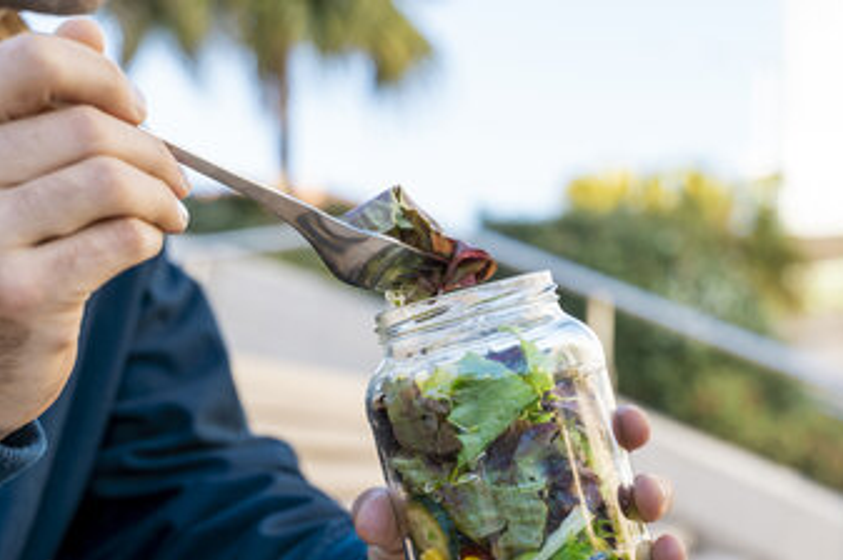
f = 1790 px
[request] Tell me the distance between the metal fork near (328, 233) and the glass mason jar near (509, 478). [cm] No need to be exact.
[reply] About 10 centimetres.
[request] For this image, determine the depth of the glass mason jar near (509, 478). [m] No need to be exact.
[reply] About 0.62 metres.
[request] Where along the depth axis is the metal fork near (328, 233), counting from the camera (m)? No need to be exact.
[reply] About 0.60 metres.
